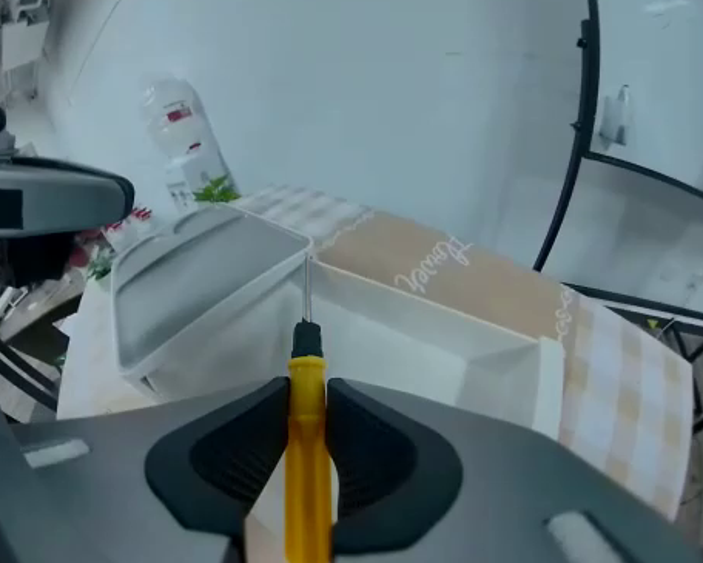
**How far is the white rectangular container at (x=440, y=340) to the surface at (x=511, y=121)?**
About 859 mm, straight-line.

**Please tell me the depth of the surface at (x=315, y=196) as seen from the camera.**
488 mm from the camera.

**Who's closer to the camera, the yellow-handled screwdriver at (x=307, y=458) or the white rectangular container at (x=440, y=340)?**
The yellow-handled screwdriver is in front.

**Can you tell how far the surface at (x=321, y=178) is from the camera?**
The camera is 1059 mm from the surface at (x=321, y=178).

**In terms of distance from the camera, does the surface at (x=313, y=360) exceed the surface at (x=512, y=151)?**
nope

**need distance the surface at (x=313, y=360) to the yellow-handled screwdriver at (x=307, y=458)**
46 mm

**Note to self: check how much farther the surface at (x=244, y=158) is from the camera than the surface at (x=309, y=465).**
Roughly 1037 mm farther from the camera.

